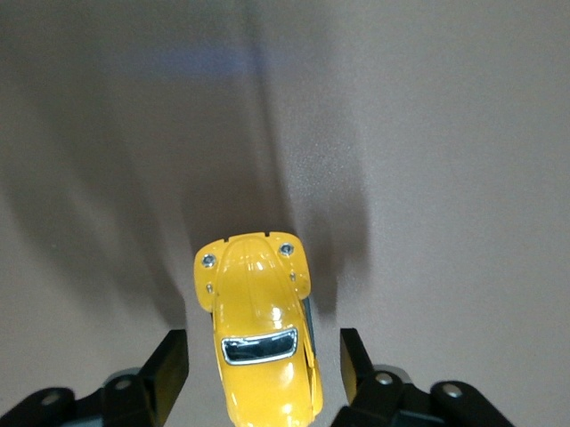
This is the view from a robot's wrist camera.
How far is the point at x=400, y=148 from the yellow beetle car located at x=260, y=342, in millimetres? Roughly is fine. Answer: about 97 mm
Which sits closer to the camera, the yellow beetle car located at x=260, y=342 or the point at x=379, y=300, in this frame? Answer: the yellow beetle car located at x=260, y=342
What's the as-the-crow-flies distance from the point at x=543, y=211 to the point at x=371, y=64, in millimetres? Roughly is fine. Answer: about 105 mm
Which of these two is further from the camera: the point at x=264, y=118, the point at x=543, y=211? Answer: the point at x=543, y=211
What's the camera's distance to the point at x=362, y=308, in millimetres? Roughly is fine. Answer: about 165 mm
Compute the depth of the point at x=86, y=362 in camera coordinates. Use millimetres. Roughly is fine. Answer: about 163 mm
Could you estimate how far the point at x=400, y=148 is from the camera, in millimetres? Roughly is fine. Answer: about 142 mm
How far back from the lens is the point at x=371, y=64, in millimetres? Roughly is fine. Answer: about 131 mm
